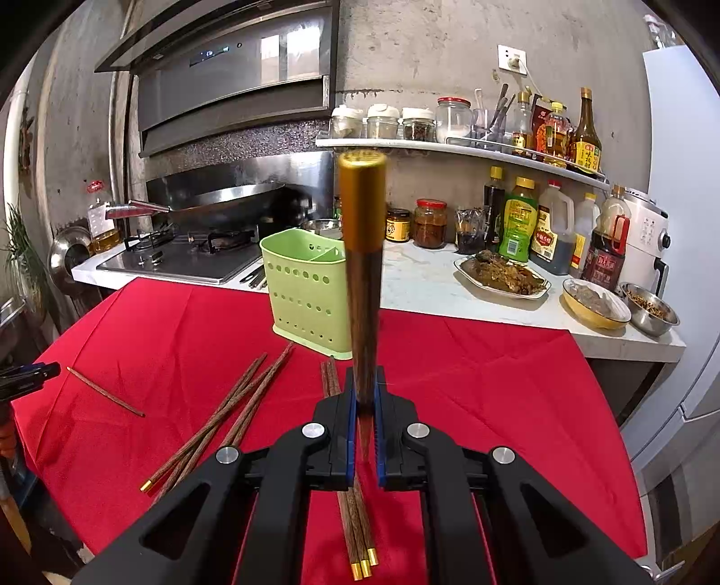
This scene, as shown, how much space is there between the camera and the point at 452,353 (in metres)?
0.36

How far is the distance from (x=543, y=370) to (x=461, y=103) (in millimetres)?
624

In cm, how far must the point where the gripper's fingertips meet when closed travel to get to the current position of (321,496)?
14.7

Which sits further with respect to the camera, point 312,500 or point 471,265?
point 471,265

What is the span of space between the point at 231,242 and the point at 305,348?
488 millimetres

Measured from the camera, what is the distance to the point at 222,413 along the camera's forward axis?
0.25 m

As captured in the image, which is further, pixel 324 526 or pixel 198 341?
pixel 198 341

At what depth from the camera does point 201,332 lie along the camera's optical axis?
387mm

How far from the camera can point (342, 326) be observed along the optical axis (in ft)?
1.09

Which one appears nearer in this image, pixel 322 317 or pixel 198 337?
pixel 322 317

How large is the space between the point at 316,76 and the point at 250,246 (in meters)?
0.54

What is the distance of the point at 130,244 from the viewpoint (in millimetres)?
735

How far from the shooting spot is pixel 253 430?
0.25m

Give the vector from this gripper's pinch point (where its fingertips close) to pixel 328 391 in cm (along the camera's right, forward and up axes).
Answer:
(-4.1, 17.3, -5.9)

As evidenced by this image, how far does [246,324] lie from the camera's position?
41.1 centimetres

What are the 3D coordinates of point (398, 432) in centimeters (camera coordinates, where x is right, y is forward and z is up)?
(1.1, 8.0, -3.9)

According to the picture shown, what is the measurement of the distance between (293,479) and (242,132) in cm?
102.0

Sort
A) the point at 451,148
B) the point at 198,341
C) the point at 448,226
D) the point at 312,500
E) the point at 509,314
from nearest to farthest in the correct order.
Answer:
the point at 312,500 → the point at 198,341 → the point at 509,314 → the point at 451,148 → the point at 448,226

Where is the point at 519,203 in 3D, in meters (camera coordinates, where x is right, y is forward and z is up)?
(0.429, 0.639, 0.286)

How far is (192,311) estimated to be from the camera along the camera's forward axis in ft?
1.43

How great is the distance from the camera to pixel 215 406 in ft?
0.89

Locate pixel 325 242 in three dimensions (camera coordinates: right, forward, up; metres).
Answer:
(-0.053, 0.385, 0.092)

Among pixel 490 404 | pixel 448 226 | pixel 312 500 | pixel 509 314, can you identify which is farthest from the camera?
pixel 448 226

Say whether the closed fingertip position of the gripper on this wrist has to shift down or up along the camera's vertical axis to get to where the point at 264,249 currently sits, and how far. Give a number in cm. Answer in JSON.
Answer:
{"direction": "up", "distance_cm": 10.8}

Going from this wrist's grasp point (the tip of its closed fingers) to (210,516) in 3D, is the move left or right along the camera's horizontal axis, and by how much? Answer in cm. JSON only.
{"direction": "left", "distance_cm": 3.5}

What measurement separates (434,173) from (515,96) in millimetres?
341

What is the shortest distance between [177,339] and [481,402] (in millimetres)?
441
